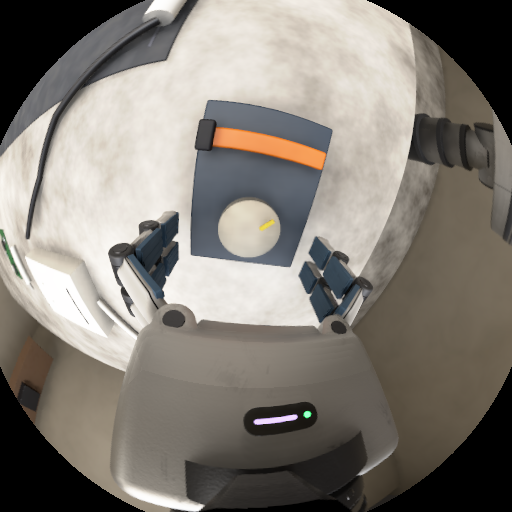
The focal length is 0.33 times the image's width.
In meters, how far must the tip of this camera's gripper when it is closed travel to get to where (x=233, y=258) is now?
0.029

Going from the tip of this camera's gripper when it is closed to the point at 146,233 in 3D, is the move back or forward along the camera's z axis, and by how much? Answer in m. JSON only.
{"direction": "back", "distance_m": 0.062}

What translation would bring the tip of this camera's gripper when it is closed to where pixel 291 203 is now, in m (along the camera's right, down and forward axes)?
(0.042, -0.040, -0.004)

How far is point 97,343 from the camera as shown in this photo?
0.392 m

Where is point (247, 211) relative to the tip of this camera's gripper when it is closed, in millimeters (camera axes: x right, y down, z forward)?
(3, -27, -21)

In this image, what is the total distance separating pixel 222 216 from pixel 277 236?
0.165 ft

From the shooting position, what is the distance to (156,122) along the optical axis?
0.396 feet

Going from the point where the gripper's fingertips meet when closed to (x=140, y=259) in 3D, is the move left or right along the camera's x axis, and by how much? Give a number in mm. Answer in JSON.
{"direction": "left", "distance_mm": 53}

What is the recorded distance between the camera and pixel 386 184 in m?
0.177

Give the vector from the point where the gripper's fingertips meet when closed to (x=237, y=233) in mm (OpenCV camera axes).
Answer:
(-5, -10, -15)

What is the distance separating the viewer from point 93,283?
23.0 centimetres

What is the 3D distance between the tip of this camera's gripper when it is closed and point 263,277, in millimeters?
109

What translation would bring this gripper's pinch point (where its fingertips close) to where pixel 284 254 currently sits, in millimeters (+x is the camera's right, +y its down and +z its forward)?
(39, 6, 26)

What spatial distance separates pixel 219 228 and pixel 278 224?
0.164 ft

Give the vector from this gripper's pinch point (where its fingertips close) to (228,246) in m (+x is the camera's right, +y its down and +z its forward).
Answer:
(-0.014, 0.000, -0.004)

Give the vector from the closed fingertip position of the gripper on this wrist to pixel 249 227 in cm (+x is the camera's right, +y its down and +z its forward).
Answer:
(0.4, -1.4, -1.7)

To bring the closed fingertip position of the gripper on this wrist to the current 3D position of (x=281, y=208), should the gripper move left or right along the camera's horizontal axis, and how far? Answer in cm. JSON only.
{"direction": "right", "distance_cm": 3.3}

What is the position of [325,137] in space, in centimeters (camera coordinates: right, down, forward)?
(6.0, -10.3, 11.2)

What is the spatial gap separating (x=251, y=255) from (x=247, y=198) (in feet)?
0.165

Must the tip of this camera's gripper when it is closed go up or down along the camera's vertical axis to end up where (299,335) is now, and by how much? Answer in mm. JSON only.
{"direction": "down", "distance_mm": 36}
